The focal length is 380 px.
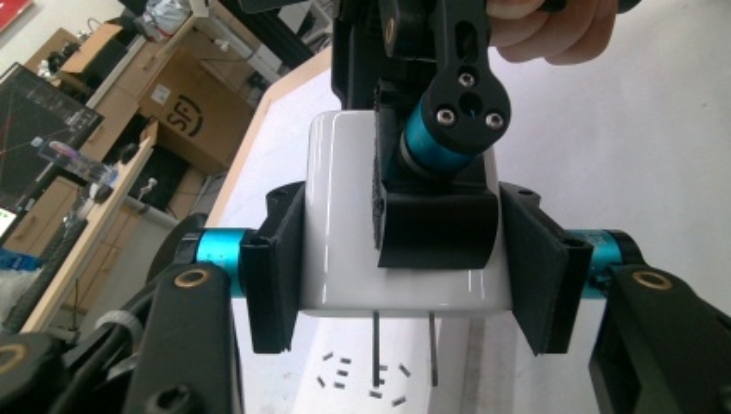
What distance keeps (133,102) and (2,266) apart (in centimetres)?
111.3

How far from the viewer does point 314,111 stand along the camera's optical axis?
481 millimetres

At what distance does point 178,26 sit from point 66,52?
0.698 metres

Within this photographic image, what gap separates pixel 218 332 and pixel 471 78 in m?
0.067

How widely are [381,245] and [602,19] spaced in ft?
0.476

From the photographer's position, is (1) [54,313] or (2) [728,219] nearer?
(2) [728,219]

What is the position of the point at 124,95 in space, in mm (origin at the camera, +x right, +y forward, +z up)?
(-1391, 2146, 643)

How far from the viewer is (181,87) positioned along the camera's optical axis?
7.886 ft

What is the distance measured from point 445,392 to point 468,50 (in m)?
0.157

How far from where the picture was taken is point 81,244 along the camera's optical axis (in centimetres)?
137.5

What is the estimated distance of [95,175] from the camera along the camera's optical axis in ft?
5.099

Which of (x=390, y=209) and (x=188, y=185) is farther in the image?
(x=188, y=185)

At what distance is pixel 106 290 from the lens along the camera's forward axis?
1.763m

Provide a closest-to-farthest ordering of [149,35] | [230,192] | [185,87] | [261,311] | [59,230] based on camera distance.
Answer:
[261,311], [230,192], [59,230], [149,35], [185,87]

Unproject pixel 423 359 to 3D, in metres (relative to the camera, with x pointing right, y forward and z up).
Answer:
(0.027, 0.178, -0.073)

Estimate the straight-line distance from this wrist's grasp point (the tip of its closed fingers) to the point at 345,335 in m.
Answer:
0.124

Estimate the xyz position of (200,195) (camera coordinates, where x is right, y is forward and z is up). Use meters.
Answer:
(-1.148, 2.601, 0.079)

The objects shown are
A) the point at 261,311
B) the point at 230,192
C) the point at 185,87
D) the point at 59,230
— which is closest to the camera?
the point at 261,311

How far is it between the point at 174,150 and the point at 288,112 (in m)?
2.336

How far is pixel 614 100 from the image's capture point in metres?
0.218

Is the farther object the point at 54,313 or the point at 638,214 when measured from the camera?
the point at 54,313

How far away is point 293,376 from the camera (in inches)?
10.43

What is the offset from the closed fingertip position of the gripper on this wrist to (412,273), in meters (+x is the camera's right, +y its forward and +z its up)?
(0.001, -0.026, -0.008)

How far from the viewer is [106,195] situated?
1.525m

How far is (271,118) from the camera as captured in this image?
568mm

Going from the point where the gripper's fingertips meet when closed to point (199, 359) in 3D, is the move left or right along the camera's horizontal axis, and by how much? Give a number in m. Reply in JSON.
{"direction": "left", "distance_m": 0.033}

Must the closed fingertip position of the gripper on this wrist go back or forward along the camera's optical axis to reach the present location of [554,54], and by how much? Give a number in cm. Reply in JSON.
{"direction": "forward", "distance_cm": 4.6}
